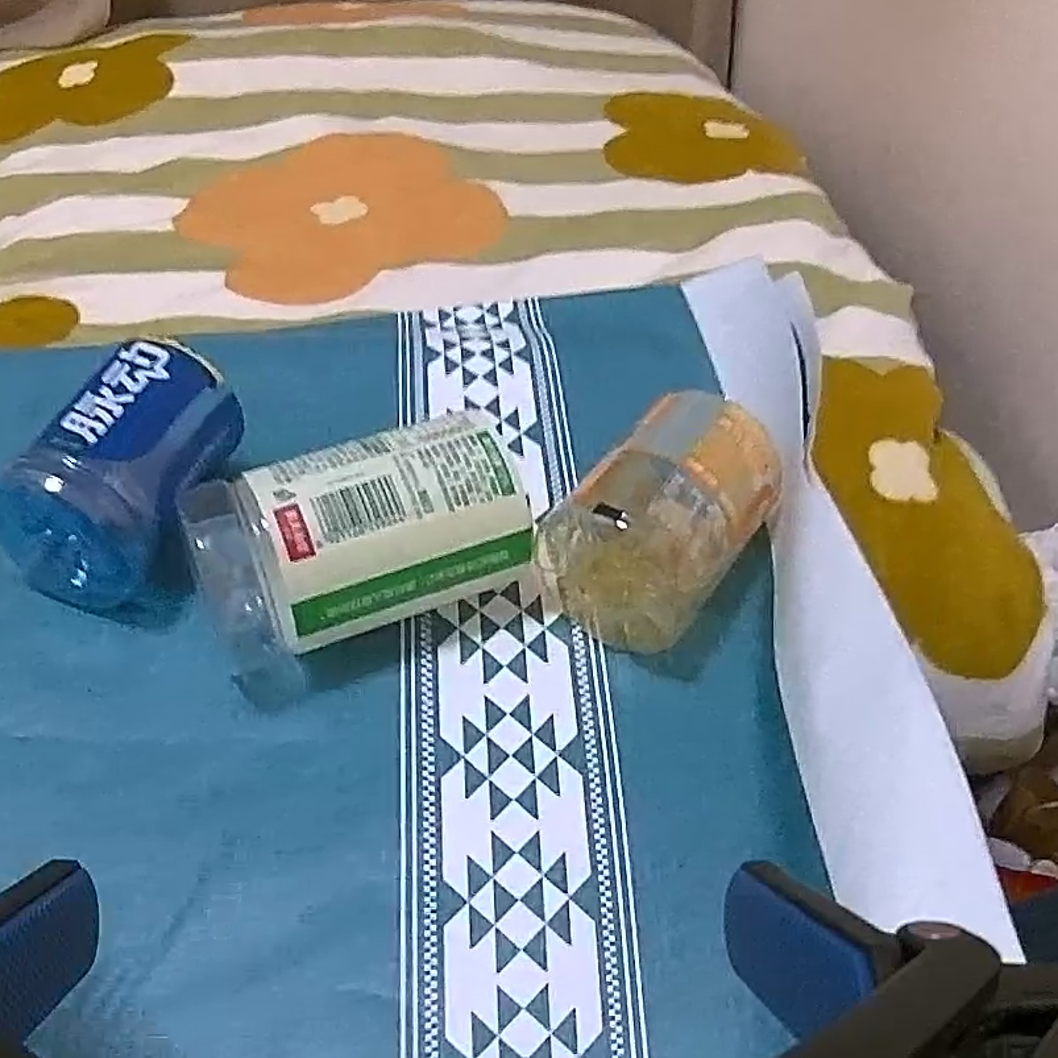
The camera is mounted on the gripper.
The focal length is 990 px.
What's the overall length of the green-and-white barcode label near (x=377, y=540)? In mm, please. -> It comes to about 83 mm.
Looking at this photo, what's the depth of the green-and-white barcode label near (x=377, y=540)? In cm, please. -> The depth is 30.1 cm.
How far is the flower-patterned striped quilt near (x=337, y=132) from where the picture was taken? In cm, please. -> About 90.9 cm.
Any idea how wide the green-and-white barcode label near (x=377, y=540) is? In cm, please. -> 5.8 cm or so.
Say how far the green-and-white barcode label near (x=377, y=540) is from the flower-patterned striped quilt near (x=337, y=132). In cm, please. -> Somewhere around 77.9 cm.
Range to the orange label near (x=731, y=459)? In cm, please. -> 31.8 cm or so.
